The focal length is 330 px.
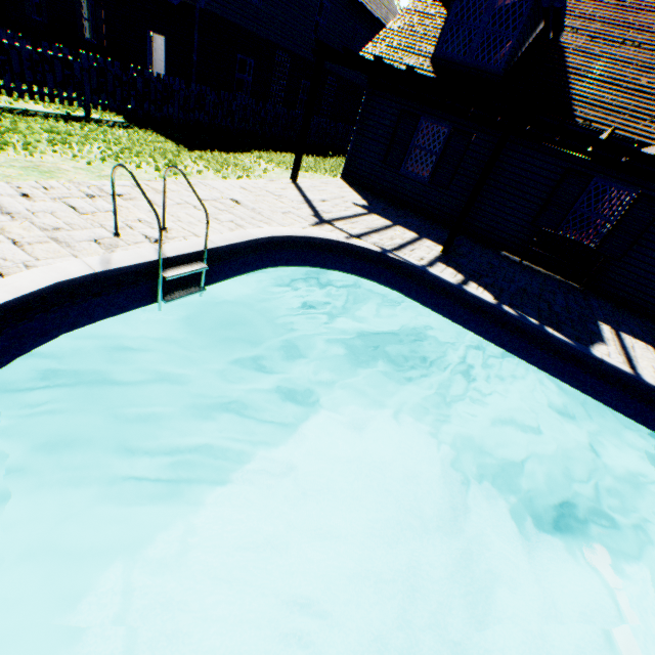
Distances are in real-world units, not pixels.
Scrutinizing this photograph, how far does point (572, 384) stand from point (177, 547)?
674 centimetres

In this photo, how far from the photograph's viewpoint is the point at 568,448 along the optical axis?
6375 millimetres

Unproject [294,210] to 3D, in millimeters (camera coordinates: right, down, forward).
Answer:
(-745, -2625, 7336)

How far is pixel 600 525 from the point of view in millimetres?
5691

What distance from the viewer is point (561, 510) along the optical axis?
19.7ft

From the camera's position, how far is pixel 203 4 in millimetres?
12492

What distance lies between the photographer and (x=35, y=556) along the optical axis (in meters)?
3.48

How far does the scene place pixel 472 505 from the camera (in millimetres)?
5547

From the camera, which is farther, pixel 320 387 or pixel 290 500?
pixel 320 387

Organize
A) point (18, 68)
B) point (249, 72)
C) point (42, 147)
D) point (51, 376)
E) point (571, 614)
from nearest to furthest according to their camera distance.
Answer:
point (51, 376) < point (571, 614) < point (42, 147) < point (18, 68) < point (249, 72)

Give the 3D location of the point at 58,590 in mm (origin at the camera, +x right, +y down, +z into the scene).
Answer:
(-2733, 2671, 3332)

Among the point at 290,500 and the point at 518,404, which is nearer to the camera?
the point at 290,500

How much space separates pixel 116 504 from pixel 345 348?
5.29 meters

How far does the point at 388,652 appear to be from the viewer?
146 inches

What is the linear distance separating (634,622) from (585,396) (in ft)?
10.4

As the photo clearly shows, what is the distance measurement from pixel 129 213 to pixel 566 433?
853cm

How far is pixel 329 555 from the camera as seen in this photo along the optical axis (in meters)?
4.30

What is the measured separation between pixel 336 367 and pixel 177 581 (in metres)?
4.57

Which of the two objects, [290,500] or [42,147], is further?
[42,147]

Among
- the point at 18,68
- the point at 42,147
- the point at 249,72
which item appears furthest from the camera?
the point at 249,72

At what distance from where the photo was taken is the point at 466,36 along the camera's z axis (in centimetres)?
1416

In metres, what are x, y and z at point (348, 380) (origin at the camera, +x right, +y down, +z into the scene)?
(0.46, 1.15, 7.15)

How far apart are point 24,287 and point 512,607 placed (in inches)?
271
